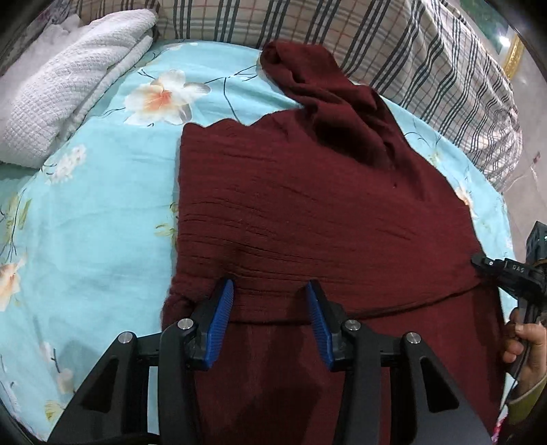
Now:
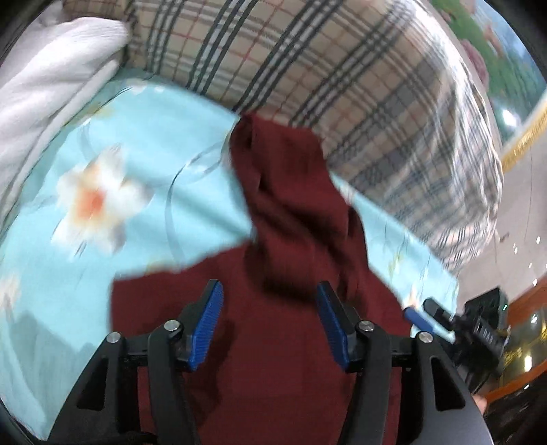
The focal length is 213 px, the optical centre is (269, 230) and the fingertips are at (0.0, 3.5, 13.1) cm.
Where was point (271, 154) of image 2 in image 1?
[296, 59]
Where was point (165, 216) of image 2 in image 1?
[225, 99]
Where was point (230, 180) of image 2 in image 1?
[269, 82]
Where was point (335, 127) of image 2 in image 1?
[338, 43]
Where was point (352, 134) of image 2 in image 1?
[353, 45]
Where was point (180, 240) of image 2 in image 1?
[240, 110]
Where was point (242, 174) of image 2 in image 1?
[277, 77]
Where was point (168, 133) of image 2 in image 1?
[211, 62]
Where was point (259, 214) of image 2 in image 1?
[299, 93]
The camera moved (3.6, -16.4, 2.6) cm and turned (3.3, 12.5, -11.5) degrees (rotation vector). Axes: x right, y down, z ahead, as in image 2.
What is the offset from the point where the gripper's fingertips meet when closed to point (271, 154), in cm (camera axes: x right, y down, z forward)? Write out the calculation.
Same point in image 1: (296, 59)
Lens distortion: too large to triangulate
Depth: about 23.2 cm
Right of the camera: about 0.2 cm
Down from the camera: about -8.7 cm
From the fingertips = (right, down, depth) - fingertips = (0.2, -8.7, 23.2) - (0.0, 3.5, 13.1) = (0.2, -12.2, 10.1) cm
Would the fingertips close on that exact spot? no
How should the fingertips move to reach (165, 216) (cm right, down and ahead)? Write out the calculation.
Same point in image 1: (225, 99)
Lens distortion: too large to triangulate
Depth: about 21.8 cm
Right of the camera: about -11.6 cm
Down from the camera: about -1.6 cm
From the fingertips = (right, down, depth) - fingertips = (-11.6, -1.6, 21.8) - (0.0, 3.5, 13.1) = (-11.6, -5.1, 8.7) cm
Would the fingertips close on that exact spot? no
